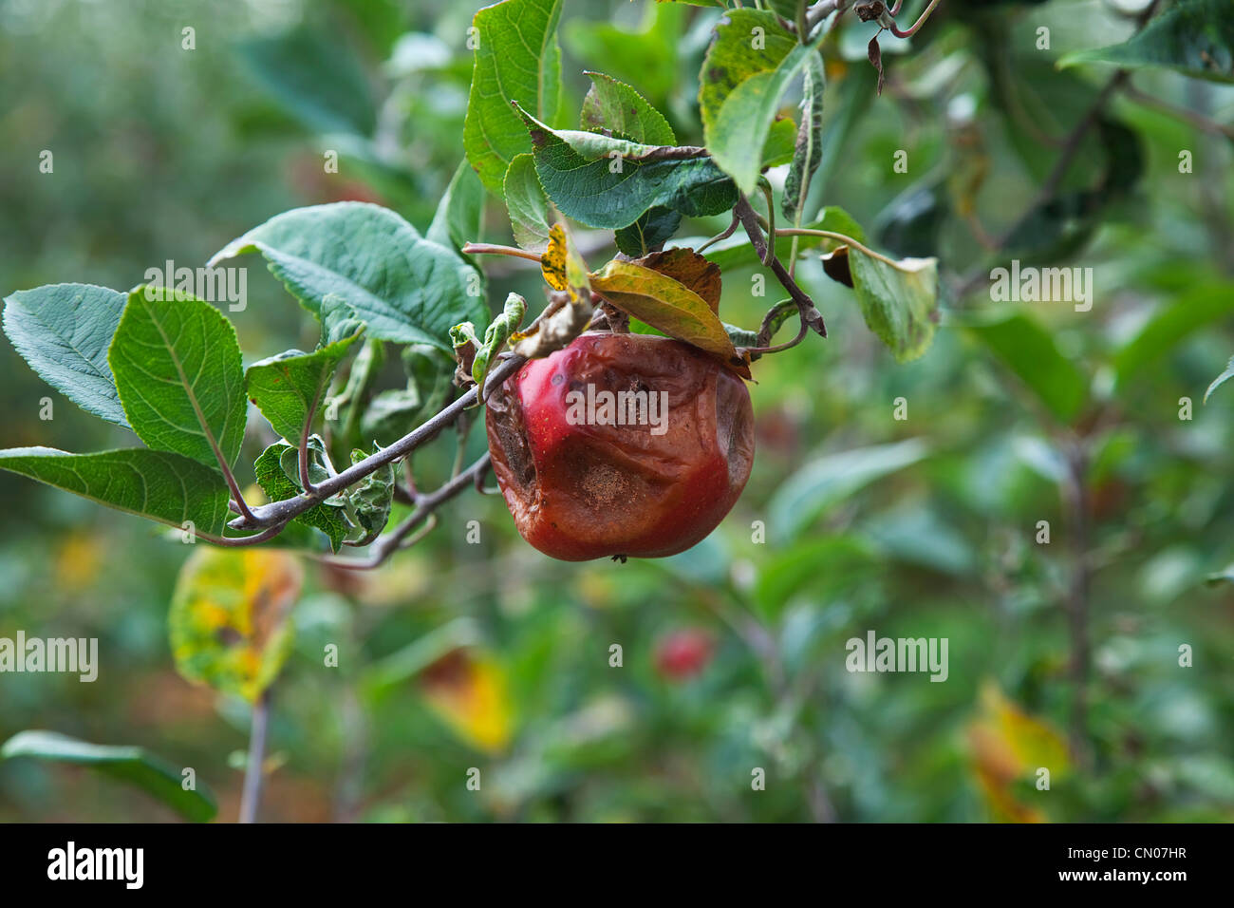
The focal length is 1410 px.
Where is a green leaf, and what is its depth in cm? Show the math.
Pixel: (368, 271)
Opposite edges: (250, 231), (486, 312)
Size in the image = √((486 − 250)² + (312 − 231)²) = 250 px
Real size ≈ 7.1 cm
Depth = focal length × real size ÷ size in the image = 1410 × 7.1 ÷ 250 = 40.0 cm
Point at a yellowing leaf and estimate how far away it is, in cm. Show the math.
Pixel: (666, 308)
Opposite edges: (601, 268), (748, 368)
Size in the image = √((748 − 601)² + (368 − 268)²) = 178 px
Real size ≈ 4.2 cm
Depth = focal length × real size ÷ size in the image = 1410 × 4.2 ÷ 178 = 33.3 cm
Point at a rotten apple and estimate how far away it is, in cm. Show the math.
Pixel: (620, 446)
Opposite edges: (494, 461), (753, 428)
Size in the image = √((753 − 494)² + (461 − 428)²) = 261 px
Real size ≈ 6.5 cm
Depth = focal length × real size ÷ size in the image = 1410 × 6.5 ÷ 261 = 35.1 cm
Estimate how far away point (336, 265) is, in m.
0.404
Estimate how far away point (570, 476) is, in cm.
35.3
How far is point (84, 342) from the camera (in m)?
0.370
